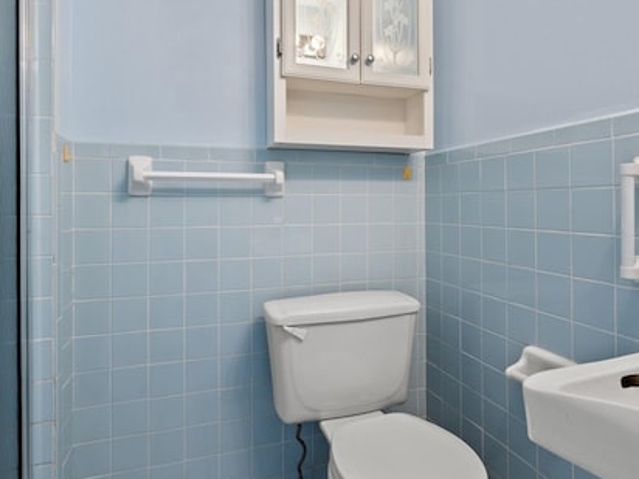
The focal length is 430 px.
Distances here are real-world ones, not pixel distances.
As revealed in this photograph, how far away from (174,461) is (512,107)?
1.48 metres

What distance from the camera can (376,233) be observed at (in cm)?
157

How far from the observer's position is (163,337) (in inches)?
54.2

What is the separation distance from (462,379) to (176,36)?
1447 mm

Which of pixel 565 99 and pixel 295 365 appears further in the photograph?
pixel 295 365

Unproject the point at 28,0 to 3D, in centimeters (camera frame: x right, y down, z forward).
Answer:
(-69, -57, 100)

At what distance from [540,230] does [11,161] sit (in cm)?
129

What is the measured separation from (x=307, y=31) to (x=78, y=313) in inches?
43.0

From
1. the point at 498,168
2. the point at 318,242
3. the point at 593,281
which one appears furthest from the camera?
the point at 318,242

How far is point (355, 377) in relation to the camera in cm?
134

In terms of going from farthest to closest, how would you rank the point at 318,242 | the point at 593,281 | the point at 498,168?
the point at 318,242, the point at 498,168, the point at 593,281

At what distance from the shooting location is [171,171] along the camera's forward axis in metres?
1.34

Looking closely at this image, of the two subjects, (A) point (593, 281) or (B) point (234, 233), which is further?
(B) point (234, 233)

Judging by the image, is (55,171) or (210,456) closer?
(55,171)

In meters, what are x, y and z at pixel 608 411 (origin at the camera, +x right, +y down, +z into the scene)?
(0.35, 0.21, 0.52)

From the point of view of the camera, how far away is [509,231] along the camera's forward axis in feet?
3.99

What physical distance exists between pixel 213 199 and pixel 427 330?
0.92 metres

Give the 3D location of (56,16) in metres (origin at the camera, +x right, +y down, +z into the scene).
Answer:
(-0.71, -0.60, 1.13)

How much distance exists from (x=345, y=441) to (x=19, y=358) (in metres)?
0.81

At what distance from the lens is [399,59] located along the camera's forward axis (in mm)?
1379

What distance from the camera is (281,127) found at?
1307 millimetres

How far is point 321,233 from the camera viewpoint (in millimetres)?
1502

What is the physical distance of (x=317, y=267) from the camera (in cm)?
150
